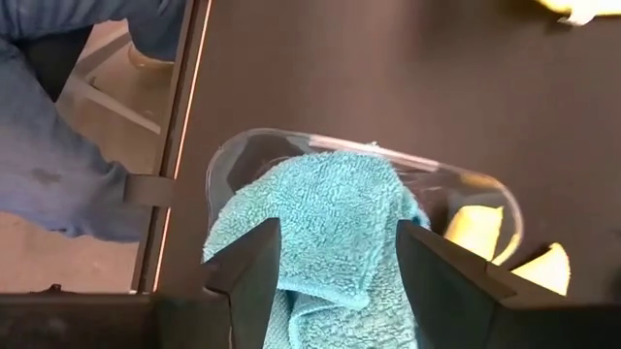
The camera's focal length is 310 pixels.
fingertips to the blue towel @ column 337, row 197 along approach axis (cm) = 5
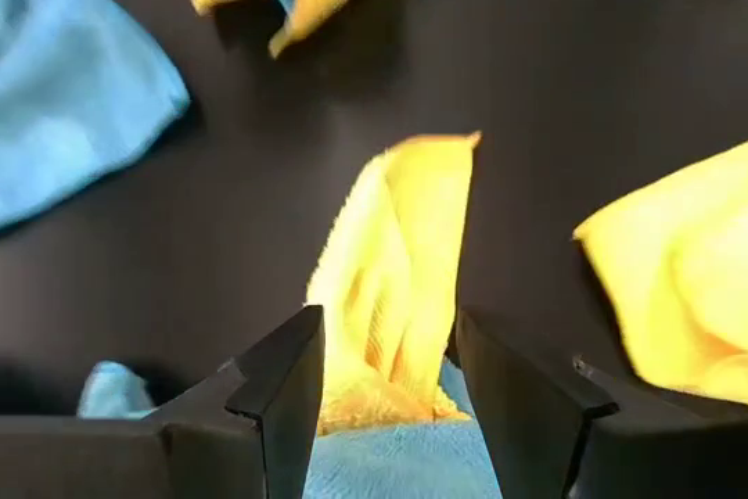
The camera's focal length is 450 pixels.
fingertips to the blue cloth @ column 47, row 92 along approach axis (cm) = 18
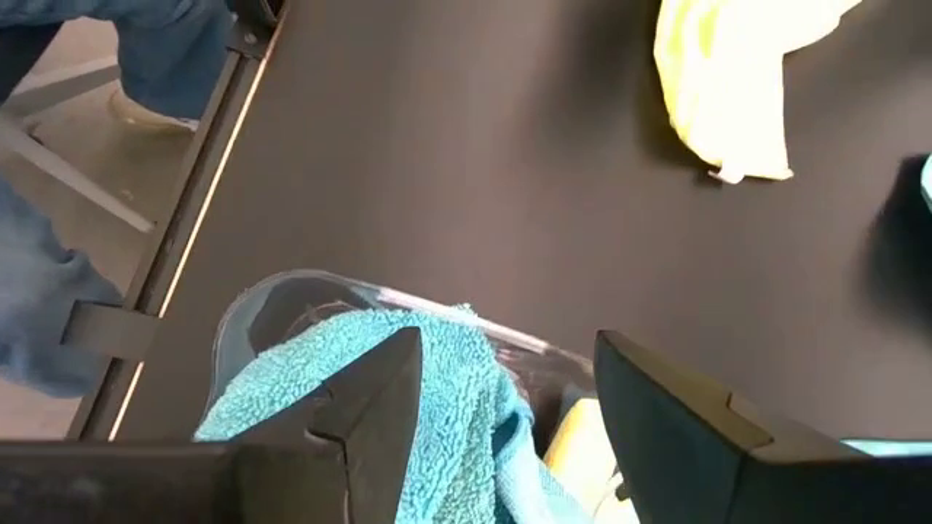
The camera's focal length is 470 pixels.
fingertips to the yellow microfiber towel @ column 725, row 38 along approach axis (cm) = 26
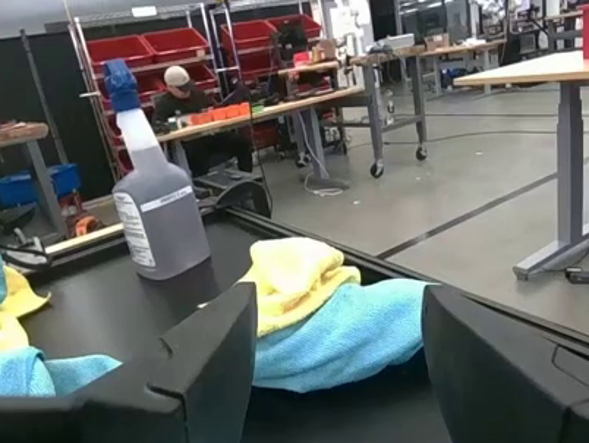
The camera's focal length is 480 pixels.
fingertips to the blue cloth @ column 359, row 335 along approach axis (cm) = 20
